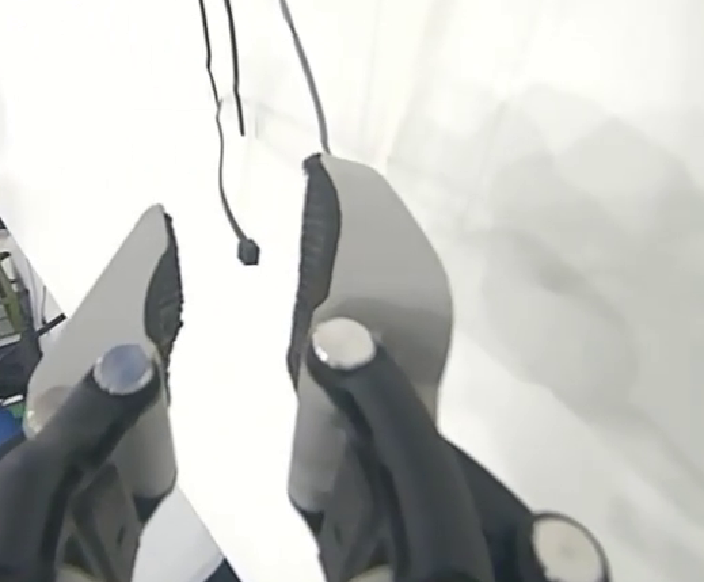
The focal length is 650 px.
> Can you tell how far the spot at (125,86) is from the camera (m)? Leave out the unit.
0.273
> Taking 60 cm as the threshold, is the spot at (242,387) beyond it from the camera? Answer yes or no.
no
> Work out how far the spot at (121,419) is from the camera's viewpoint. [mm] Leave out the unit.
75
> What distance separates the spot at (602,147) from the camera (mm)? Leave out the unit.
121
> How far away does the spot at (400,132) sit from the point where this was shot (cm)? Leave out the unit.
15.4
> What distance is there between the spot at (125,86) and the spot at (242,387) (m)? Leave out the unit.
0.153
